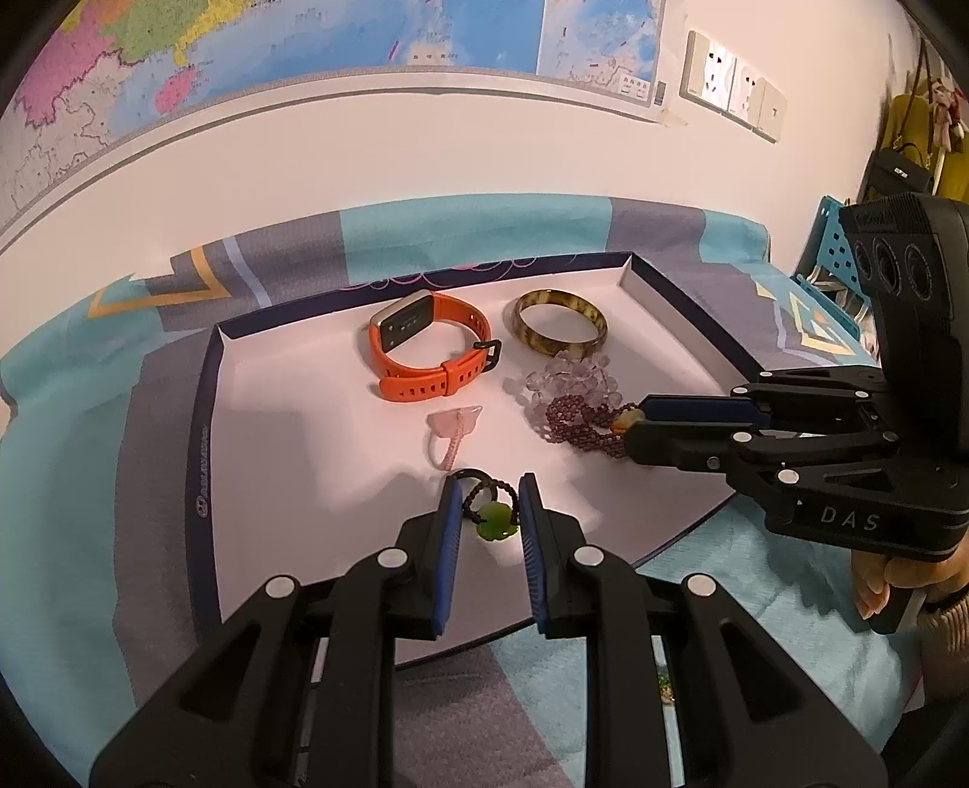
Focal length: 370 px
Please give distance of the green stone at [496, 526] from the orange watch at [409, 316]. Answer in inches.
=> Approximately 4.9 inches.
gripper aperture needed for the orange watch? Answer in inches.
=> Approximately 2.5 inches.
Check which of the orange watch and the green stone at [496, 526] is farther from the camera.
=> The orange watch.
